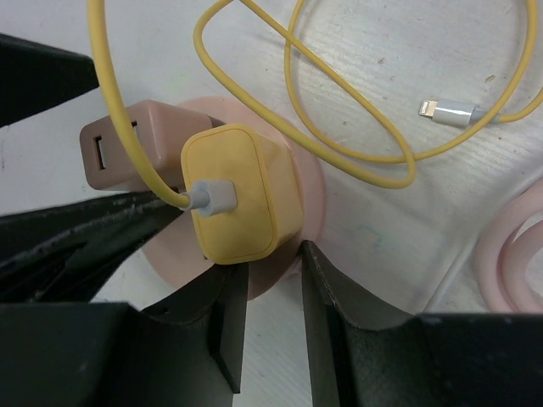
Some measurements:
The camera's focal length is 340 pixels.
<question>vector from the fingertips to the round pink socket, camera axes (x forward, y right, z down), in centimeters?</question>
<answer>[1.7, -5.1, 0.4]</answer>
<question>Tell me the x, y and z of the yellow plug as seen from the camera, in centimeters, with x forward, y right, z down.</question>
<answer>[10.2, -1.1, 0.8]</answer>
